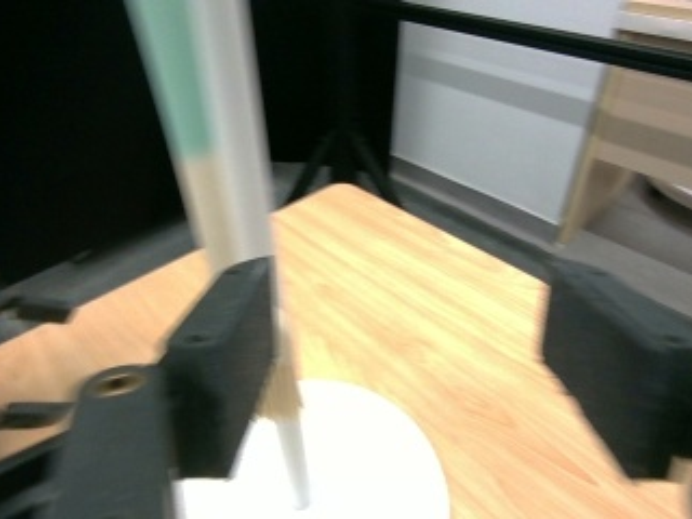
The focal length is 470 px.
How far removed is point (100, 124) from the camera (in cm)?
137.9

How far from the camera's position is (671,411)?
66 mm

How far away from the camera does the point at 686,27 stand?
1.021 metres

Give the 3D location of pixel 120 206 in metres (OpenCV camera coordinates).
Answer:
(-0.726, -0.170, 1.545)

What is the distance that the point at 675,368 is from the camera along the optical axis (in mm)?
64

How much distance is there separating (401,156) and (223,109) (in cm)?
175.6

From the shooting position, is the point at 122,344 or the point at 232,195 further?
the point at 122,344

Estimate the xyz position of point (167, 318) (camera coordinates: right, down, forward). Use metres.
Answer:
(-0.188, 0.063, 0.506)

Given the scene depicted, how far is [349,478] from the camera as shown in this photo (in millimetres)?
350

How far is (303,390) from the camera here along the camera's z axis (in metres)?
0.414

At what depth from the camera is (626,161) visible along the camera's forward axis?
128.1 centimetres

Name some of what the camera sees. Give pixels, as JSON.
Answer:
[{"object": "utensil", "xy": [176, 98]}]

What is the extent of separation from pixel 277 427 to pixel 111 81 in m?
1.384

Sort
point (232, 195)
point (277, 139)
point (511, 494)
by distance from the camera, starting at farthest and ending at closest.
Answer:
point (277, 139) → point (511, 494) → point (232, 195)

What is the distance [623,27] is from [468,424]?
3.848 feet

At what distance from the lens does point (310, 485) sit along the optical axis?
32.5cm

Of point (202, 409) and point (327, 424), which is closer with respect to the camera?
point (202, 409)

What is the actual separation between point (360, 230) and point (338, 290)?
12.0cm
